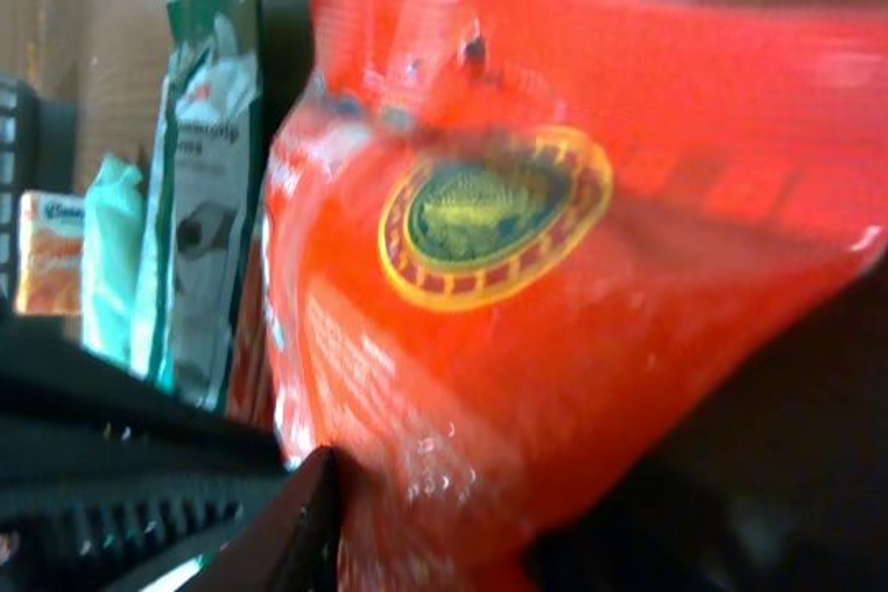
To center the red snack bag near [571, 206] on the gripper's axis, what sideways and vertical motion is required? Measure in m.

right 0.023, then up 0.049

How far away from the viewer does the red snack bag near [571, 206] sit? Measure in m.

0.084

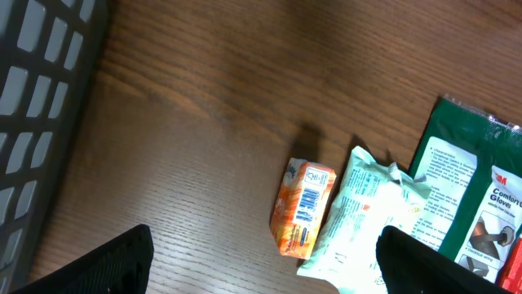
How far away from the viewer does the pale green pouch sit? Measure in m.

0.234

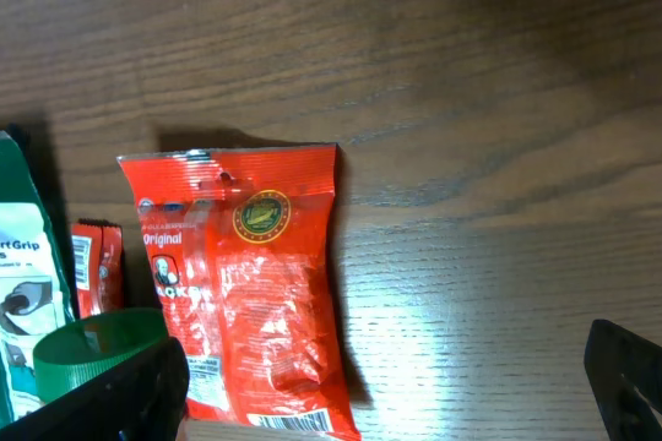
How far away from the viewer does the mint-green packet sit? Measure in m.

0.250

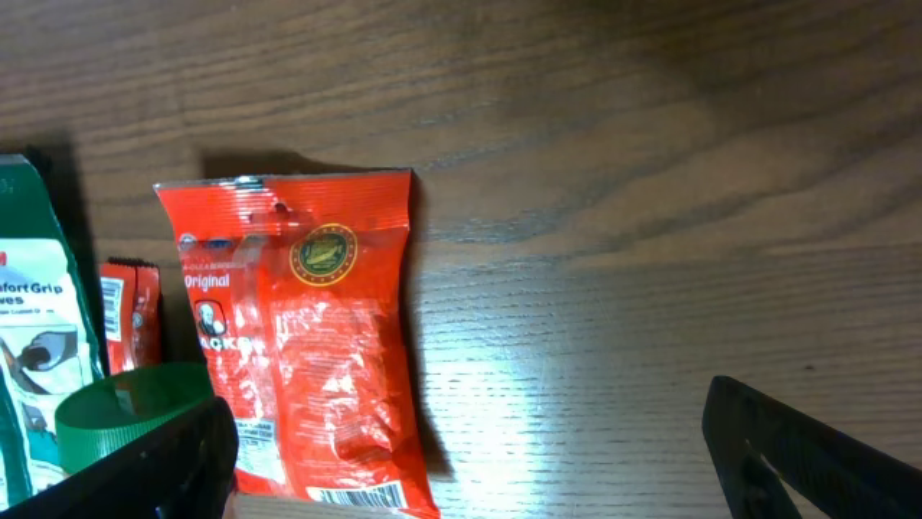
How far away from the viewer does the red snack bag near [130, 280] sit? Measure in m.

0.241

